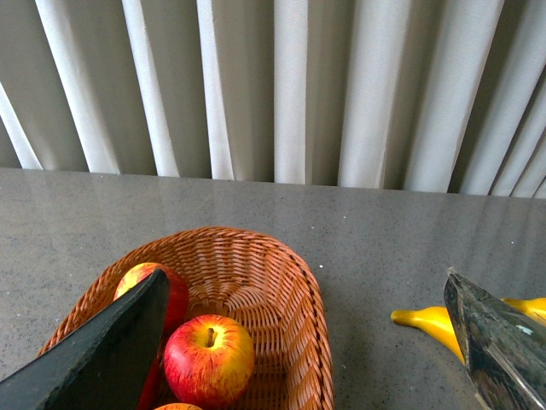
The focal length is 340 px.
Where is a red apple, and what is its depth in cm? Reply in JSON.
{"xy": [209, 352], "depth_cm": 26.1}
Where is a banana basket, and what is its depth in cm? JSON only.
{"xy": [243, 275], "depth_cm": 42.2}
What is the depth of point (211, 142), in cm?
65.7
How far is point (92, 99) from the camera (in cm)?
62.3
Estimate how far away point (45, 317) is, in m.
0.399
